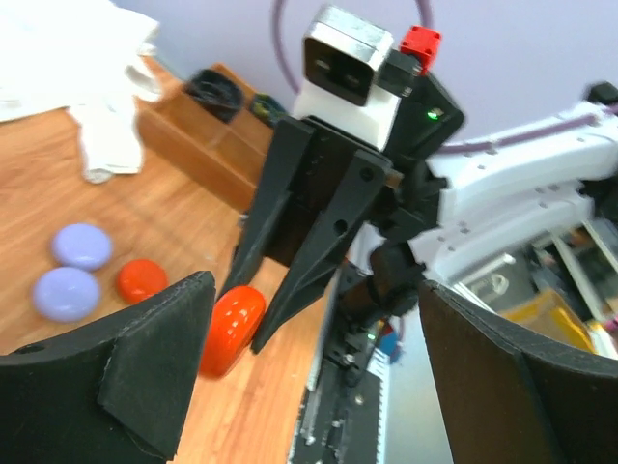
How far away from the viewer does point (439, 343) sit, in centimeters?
11.9 cm.

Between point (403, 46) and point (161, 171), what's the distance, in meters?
0.385 m.

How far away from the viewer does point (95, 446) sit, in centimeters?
7.5 cm.

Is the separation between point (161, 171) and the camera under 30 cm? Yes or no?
No.

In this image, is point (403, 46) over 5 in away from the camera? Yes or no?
Yes.

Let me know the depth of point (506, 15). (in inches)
22.5 in.

